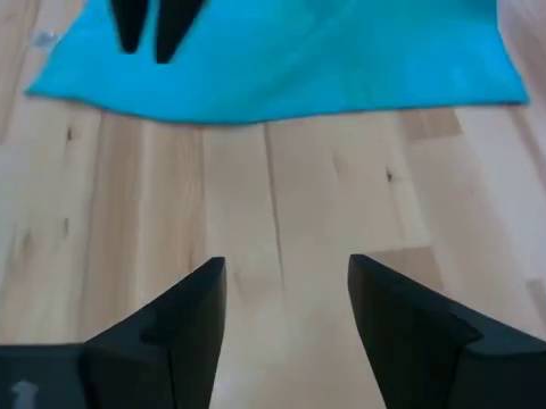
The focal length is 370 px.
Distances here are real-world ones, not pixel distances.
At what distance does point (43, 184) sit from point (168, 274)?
0.12 m

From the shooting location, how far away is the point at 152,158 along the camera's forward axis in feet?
0.84

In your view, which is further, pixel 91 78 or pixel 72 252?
pixel 91 78

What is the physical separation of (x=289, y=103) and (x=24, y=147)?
20.2 centimetres

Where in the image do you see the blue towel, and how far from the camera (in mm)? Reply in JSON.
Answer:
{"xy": [276, 71], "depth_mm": 286}

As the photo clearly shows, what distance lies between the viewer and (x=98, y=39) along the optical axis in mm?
314

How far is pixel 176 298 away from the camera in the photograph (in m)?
0.07

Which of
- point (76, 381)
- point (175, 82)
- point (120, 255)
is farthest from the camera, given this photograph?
point (175, 82)

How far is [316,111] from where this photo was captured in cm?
26.8

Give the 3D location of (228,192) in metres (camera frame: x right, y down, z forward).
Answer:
(-0.030, -0.008, 0.242)

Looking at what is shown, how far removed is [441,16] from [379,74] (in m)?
0.08

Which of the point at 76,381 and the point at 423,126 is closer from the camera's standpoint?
the point at 76,381

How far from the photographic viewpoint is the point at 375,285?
8.7 cm

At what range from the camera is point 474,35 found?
294 millimetres

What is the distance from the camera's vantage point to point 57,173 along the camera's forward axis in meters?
0.25

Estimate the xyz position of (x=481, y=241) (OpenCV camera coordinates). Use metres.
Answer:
(0.121, 0.022, 0.221)

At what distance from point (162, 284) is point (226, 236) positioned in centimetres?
4.8

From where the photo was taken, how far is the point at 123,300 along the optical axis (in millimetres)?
212
